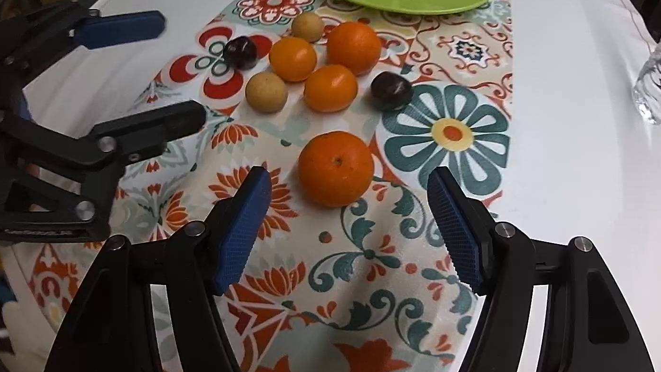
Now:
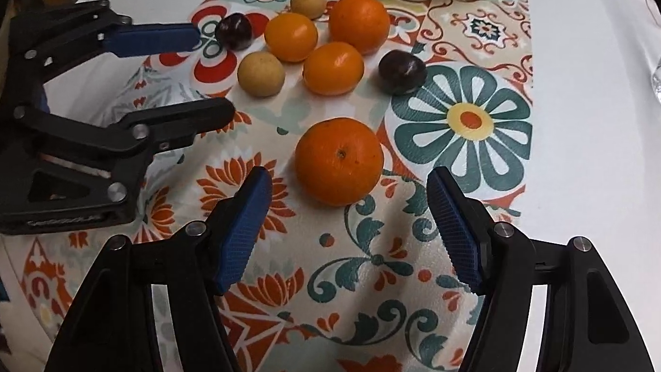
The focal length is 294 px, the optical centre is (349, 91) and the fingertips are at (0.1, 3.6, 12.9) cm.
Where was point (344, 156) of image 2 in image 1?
[340, 163]
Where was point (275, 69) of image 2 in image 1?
[278, 88]
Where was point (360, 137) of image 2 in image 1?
[354, 148]
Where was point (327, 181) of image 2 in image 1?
[325, 186]
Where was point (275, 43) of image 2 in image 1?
[279, 65]
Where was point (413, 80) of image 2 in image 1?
[400, 98]
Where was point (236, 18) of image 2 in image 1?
[243, 41]
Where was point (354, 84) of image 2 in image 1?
[349, 102]
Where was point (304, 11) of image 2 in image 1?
[303, 35]
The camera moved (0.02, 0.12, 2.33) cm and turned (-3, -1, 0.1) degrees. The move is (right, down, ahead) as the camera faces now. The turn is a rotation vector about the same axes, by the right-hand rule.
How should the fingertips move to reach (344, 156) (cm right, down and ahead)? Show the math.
In image 1: (340, 163)
Lens distortion: small
With the camera's turn undone = (340, 163) rotated by (3, 1, -0.1) degrees = (345, 147)
Disparity in y = 147 - 156 = -9 px, too small to triangulate
Depth by eye ≈ 12.0 cm
Right of the camera = (x - centre x) × depth / focal length = (344 - 349) × 12.0 / 294 = -0.2 cm
Down from the camera = (y - centre y) × depth / focal length = (156 - 91) × 12.0 / 294 = 2.7 cm
From the fingertips = (right, down, depth) - fingertips = (-0.2, 2.7, 12.0) - (0.1, 3.6, 12.9) = (-0.3, -0.9, -0.9) cm
Between the fingers? maybe
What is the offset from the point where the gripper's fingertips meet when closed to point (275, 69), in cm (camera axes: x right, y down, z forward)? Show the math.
In image 1: (278, 88)
Lens distortion: small
With the camera's turn undone = (278, 88) rotated by (3, 1, -0.1) degrees = (283, 73)
Disparity in x = 283 - 275 = 8 px, too small to triangulate
Depth by eye ≈ 16.6 cm
Right of the camera = (x - centre x) × depth / focal length = (275 - 349) × 16.6 / 294 = -4.2 cm
Down from the camera = (y - centre y) × depth / focal length = (69 - 91) × 16.6 / 294 = -1.2 cm
From the fingertips = (right, down, depth) - fingertips = (-4.2, -1.2, 16.6) - (0.1, 3.6, 12.9) = (-4.3, -4.8, 3.7) cm
Between the fingers? no
